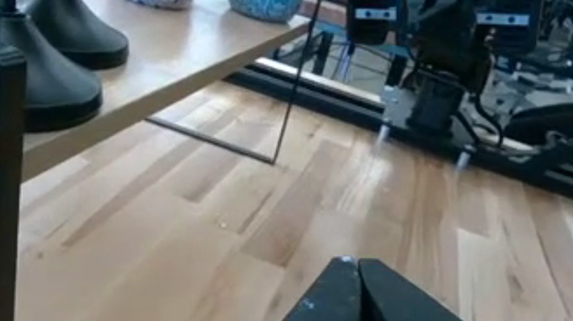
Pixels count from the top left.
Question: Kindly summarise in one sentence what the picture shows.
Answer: The picture shows an indoor area with a wooden floor, a shelf bearing dark footwear, and black mechanical equipment in the background.

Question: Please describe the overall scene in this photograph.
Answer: The view looks across a light wood plank floor, with a wooden shelf on the left holding dark, shiny boots and patterned blue-and-white objects. In the background on the right stands dark mechanical equipment with cables, near a window or glass door. The dark tips of a gripper are visible at the bottom edge.

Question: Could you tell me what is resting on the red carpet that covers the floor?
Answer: The floor is not covered by a red carpet; it is bare, light-toned wood planking.

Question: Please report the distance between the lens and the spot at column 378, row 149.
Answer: 705 millimeters

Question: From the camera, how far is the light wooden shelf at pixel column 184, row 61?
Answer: 309 millimeters

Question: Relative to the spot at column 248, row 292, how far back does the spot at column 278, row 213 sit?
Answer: 107 millimeters

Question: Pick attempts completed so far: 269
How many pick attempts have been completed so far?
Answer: 269 pick attempts

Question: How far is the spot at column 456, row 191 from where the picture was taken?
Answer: 650 millimeters

